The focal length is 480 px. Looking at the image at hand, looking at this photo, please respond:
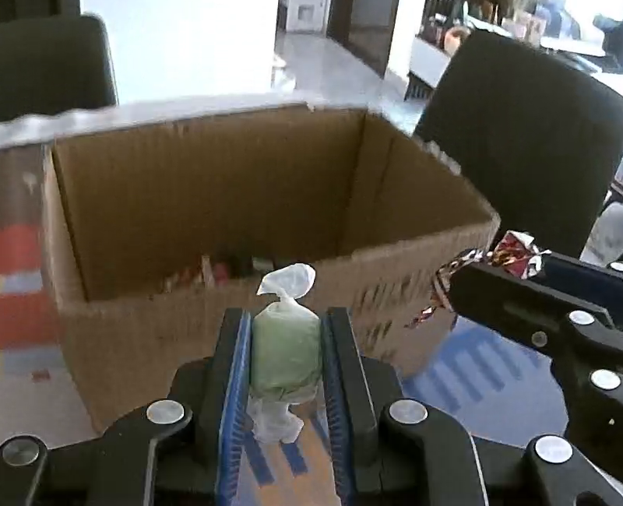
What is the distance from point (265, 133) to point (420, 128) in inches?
24.71

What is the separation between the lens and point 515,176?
744 mm

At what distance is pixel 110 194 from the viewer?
0.293 metres

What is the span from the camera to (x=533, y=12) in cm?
239.3

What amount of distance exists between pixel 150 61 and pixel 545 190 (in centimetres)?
114.0

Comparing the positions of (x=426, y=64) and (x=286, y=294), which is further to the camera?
(x=426, y=64)

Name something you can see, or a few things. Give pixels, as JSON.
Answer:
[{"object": "cardboard box", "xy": [212, 318]}]

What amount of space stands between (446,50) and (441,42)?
58 millimetres

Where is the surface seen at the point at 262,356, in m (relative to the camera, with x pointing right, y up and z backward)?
(-0.012, -0.026, -0.117)

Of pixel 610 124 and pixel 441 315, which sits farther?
pixel 610 124

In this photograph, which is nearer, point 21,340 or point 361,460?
point 361,460

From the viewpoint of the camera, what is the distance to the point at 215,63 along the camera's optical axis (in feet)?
4.518

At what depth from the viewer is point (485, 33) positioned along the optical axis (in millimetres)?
763

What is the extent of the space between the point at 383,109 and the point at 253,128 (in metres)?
2.332

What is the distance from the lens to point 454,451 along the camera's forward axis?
2.69 inches

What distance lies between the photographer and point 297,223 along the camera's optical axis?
38.3cm

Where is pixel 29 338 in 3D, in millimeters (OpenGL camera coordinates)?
(-214, -71, -319)

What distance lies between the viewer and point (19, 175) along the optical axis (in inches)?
18.51
